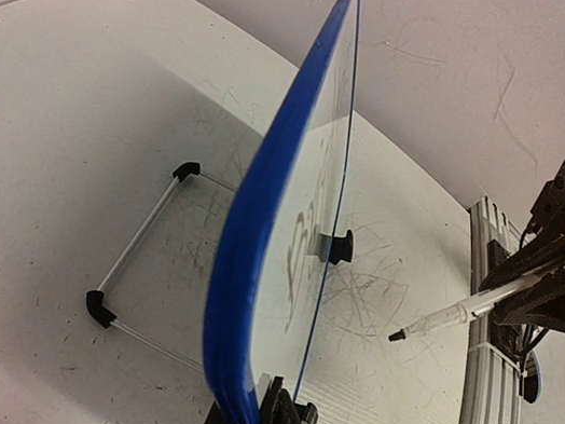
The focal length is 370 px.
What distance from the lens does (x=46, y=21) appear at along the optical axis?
33.1 cm

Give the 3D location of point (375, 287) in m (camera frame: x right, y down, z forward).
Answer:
(0.093, 0.074, 0.351)

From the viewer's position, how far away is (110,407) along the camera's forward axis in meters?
0.179

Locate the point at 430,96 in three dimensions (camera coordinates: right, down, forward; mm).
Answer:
(231, -177, 519)

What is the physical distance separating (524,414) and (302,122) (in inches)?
19.82

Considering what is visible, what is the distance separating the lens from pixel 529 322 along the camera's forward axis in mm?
148

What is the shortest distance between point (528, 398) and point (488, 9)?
529 millimetres

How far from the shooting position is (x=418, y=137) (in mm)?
564

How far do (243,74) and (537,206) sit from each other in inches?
14.70

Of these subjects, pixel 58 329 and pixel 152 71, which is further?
pixel 152 71

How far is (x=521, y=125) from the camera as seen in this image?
1.587 ft

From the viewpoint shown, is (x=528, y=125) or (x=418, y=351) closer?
(x=418, y=351)

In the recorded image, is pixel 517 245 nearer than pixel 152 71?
No

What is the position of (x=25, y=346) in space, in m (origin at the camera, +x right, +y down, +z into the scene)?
(-0.152, 0.081, 0.171)

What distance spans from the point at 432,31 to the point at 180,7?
0.379m

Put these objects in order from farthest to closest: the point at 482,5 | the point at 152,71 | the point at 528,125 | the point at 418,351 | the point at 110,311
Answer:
the point at 528,125
the point at 482,5
the point at 152,71
the point at 418,351
the point at 110,311

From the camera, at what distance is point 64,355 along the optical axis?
0.182m

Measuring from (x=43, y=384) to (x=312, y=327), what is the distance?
19.9cm

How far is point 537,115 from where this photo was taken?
18.30 inches

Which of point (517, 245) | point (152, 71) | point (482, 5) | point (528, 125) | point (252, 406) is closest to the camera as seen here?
point (252, 406)

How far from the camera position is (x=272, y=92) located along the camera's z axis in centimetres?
46.1

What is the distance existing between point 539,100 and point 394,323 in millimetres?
412

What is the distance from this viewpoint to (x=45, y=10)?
34.1cm
